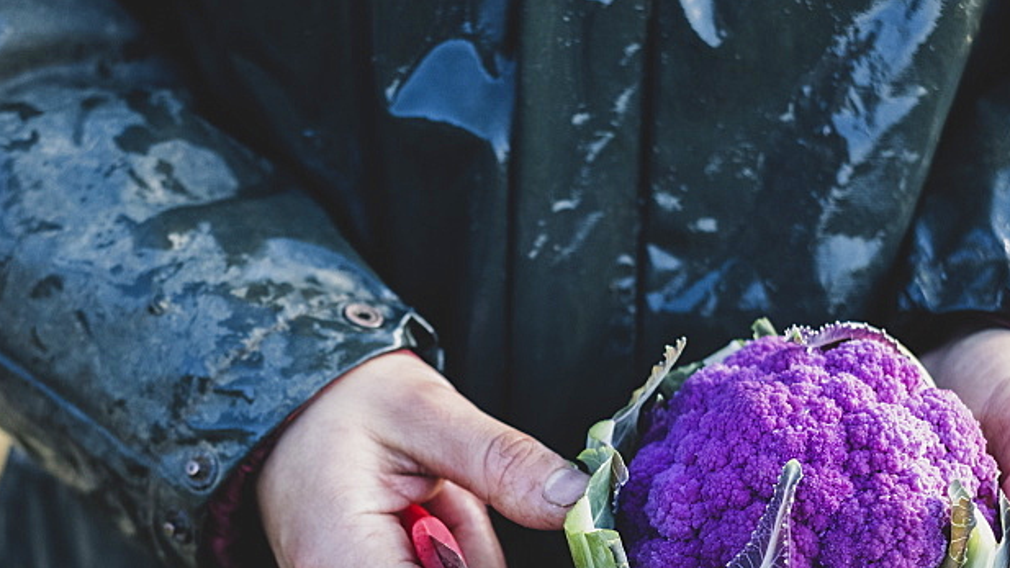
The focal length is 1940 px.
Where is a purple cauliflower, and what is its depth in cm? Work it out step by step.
Pixel: (801, 514)
Edge pixels: (568, 521), (1007, 518)
Apparent size = √((1007 − 568)² + (521 − 518)²) = 439 px
Real size ≈ 12.5 cm
Distance from the camera = focal length × real size / apparent size = 1940 × 12.5 / 439 = 55.2 cm
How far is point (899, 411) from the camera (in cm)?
55.5
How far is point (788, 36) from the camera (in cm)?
58.6
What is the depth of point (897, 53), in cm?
58.5
